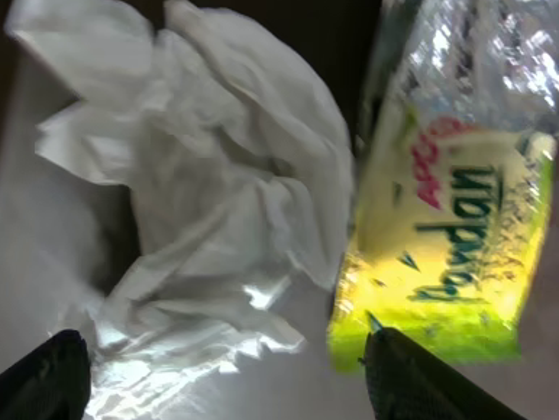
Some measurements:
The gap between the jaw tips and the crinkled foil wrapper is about 96 mm.
